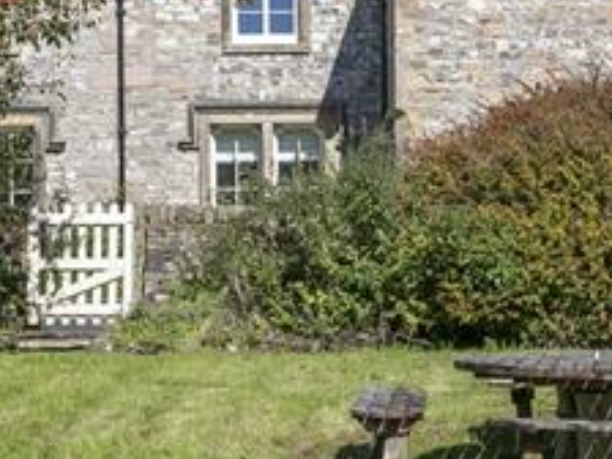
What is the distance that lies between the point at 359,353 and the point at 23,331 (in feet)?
12.9

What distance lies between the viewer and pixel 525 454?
783 cm

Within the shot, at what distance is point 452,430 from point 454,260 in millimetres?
4100

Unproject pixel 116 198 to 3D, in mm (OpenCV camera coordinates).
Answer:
(-2892, -481, 24172)

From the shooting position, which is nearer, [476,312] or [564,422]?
[564,422]

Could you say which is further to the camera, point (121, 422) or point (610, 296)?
point (610, 296)

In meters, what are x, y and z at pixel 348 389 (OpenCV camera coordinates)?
(0.31, 1.18, 11.90)

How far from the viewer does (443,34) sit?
21883mm

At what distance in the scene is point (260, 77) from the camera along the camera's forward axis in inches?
961

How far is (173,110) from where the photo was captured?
2430cm

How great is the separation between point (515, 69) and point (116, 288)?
7.44 m

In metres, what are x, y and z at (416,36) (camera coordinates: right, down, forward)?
(1.53, -2.66, 21.85)

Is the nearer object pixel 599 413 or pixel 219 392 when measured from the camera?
pixel 599 413

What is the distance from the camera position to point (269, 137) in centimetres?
2449

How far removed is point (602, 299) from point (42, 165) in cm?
1187

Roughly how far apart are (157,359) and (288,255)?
6.61ft

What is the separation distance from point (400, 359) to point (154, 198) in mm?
11246

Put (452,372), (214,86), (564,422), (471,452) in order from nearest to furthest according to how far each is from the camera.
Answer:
(564,422)
(471,452)
(452,372)
(214,86)

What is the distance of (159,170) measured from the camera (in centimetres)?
2435

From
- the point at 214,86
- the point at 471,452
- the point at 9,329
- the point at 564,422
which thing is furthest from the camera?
the point at 214,86

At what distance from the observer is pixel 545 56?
72.2 feet

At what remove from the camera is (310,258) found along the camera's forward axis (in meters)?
15.2

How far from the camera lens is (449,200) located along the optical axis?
15.1m
